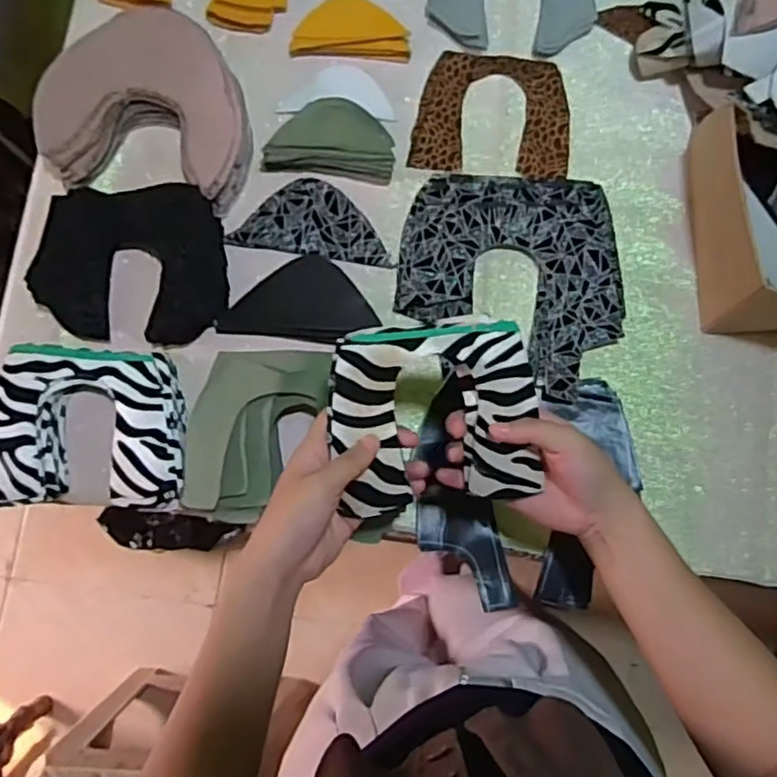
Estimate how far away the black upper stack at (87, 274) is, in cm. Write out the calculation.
Edge pixels: (25, 275), (226, 274)
Physical span ≈ 18.0 cm
Apparent span = √((226 - 25)² + (275 - 274)²) = 201 px
Focal length ≈ 660 px
Distance from the camera = focal length × physical span / apparent span = 660 × 18.0 / 201 = 59.1 cm
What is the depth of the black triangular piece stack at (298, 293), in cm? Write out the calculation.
Edge pixels: (227, 310), (381, 325)
Physical span ≈ 14.1 cm
Apparent span = √((381 - 227)² + (325 - 310)²) = 155 px
Distance from the camera = focal length × physical span / apparent span = 660 × 14.1 / 155 = 60.0 cm
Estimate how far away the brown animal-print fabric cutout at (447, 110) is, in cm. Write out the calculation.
Edge pixels: (412, 129), (570, 128)
Physical span ≈ 15.0 cm
Apparent span = √((570 - 412)² + (129 - 128)²) = 158 px
Distance from the camera = focal length × physical span / apparent span = 660 × 15.0 / 158 = 62.7 cm
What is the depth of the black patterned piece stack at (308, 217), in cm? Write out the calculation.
Edge pixels: (224, 236), (391, 261)
Physical span ≈ 15.6 cm
Apparent span = √((391 - 224)² + (261 - 236)²) = 169 px
Distance from the camera = focal length × physical span / apparent span = 660 × 15.6 / 169 = 60.9 cm
